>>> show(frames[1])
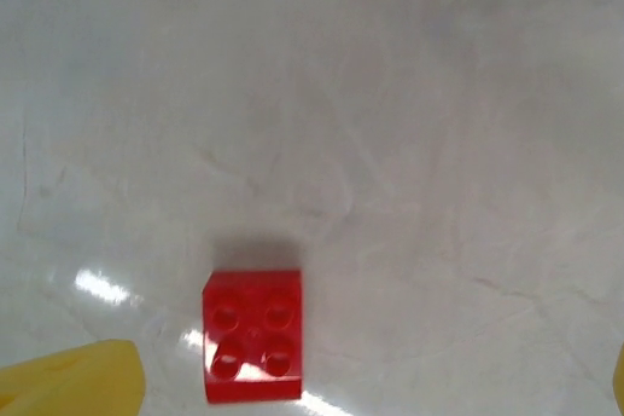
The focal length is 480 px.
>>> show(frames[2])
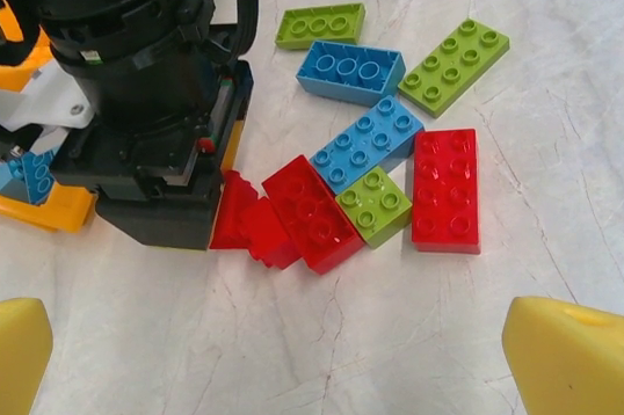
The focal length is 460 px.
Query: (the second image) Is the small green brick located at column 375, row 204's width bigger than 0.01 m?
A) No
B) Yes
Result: B)
